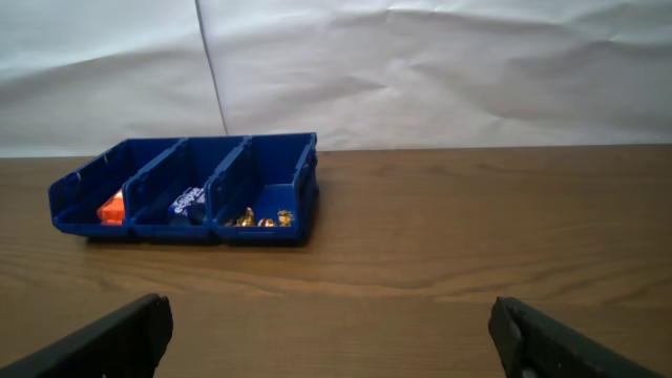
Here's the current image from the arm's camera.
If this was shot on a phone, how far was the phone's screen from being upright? 29°
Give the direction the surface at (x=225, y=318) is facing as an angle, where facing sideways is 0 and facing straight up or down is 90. 90°
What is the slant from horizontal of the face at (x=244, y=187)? 88°
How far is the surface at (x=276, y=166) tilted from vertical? 4°
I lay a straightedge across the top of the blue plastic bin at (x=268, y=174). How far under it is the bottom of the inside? 7.8 centimeters
